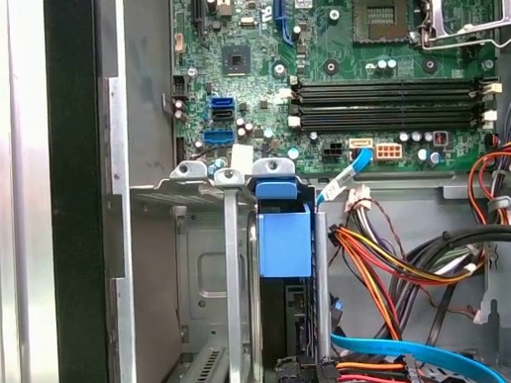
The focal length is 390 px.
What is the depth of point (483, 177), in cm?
30.3
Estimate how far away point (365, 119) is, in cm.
29.6
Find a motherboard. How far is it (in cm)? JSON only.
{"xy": [313, 77], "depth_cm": 30.0}
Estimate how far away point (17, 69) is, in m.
0.321
